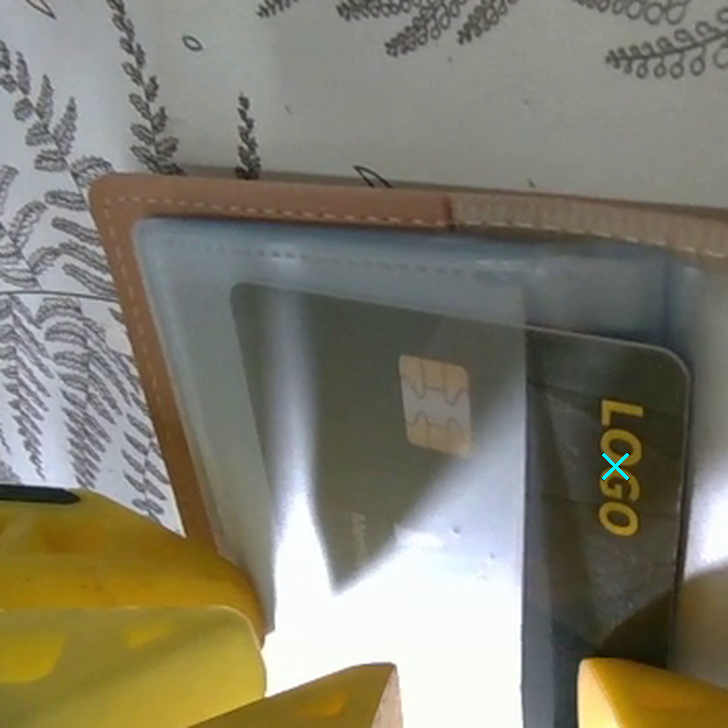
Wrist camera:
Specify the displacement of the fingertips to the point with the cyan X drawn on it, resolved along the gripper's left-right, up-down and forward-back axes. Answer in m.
0.01m to the right, 0.03m up, 0.00m forward.
